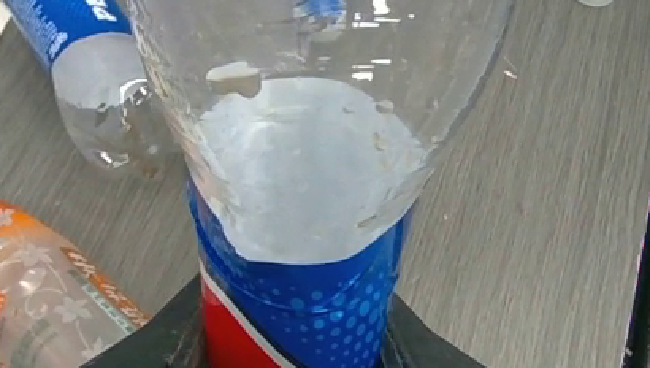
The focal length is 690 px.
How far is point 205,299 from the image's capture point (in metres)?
0.097

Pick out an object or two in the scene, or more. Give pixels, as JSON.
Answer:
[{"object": "clear bottle", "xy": [325, 10]}]

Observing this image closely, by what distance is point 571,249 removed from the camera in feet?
1.239

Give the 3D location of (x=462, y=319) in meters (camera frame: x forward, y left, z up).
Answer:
(0.354, -0.070, -0.070)

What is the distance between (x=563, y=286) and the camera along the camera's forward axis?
14.43 inches

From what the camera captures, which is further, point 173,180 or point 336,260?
point 173,180

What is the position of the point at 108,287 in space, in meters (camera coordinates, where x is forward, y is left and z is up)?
(0.306, 0.099, -0.047)

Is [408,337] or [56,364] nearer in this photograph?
[408,337]

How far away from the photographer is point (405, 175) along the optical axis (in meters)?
0.088

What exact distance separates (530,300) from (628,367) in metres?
0.061

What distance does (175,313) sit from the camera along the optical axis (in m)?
0.114

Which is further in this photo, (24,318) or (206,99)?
(24,318)

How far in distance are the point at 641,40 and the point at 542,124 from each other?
0.101 metres

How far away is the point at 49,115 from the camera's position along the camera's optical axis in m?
0.398

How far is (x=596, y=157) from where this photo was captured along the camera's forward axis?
1.337 feet

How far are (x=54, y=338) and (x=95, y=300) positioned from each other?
23 mm

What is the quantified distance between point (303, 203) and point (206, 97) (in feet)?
0.058

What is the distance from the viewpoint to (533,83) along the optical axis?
1.413ft
